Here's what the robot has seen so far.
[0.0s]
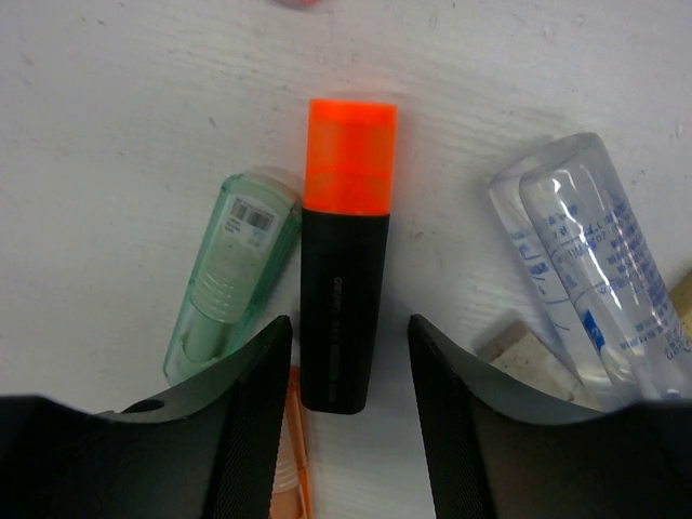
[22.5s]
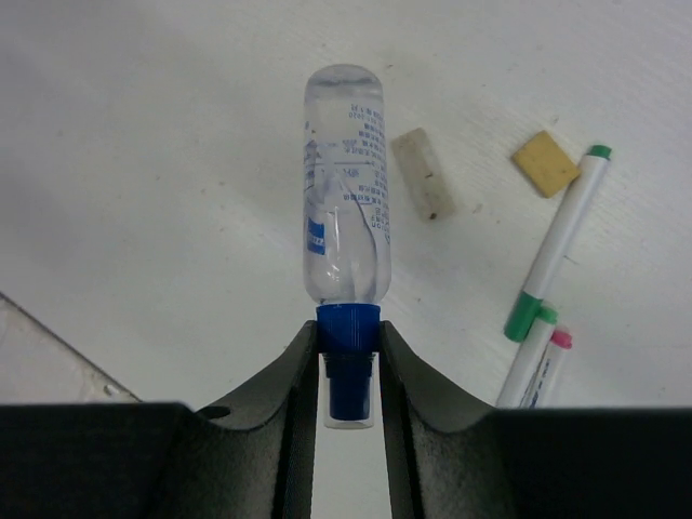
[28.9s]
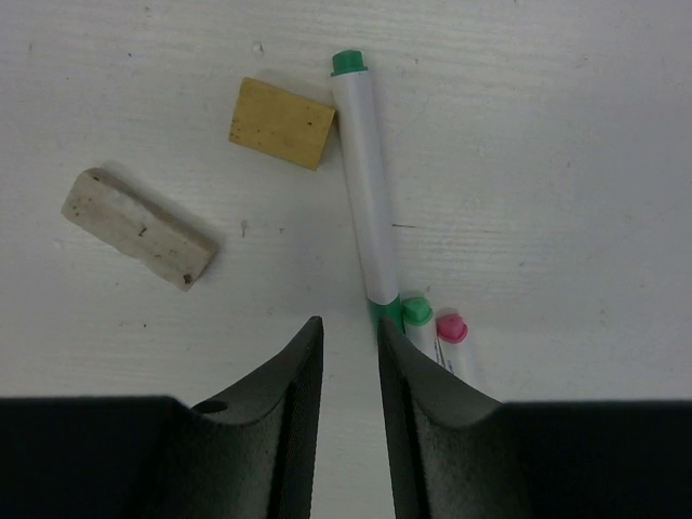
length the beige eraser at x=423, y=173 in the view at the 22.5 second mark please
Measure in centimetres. 5.3cm.
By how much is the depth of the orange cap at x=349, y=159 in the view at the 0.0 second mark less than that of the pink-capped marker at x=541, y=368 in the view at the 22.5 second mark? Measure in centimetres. 13.9cm.
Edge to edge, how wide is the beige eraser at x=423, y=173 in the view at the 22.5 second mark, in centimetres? 2.3cm.
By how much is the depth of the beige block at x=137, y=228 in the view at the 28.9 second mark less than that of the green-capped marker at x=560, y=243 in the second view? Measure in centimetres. 9.2cm.
